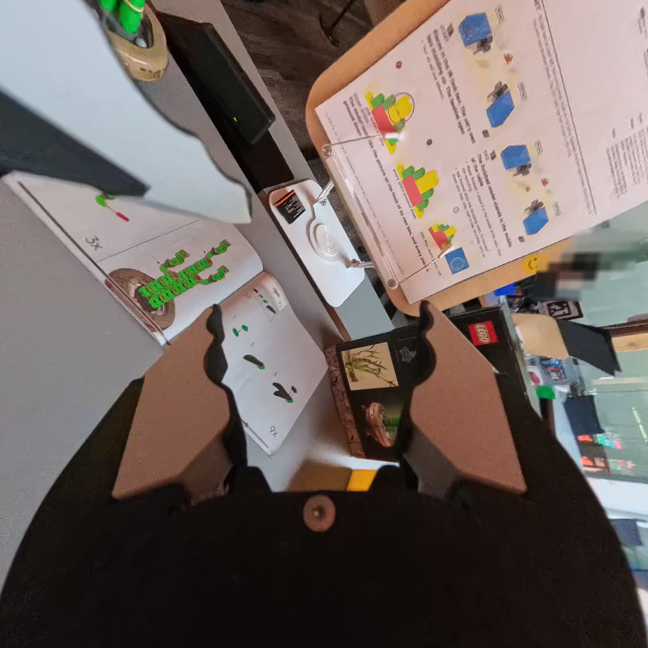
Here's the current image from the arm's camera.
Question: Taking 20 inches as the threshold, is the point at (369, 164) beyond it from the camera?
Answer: no

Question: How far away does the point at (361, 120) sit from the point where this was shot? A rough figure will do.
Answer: approximately 13 inches

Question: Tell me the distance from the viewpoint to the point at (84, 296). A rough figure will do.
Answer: approximately 10 inches

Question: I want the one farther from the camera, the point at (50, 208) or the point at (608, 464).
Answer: the point at (608, 464)

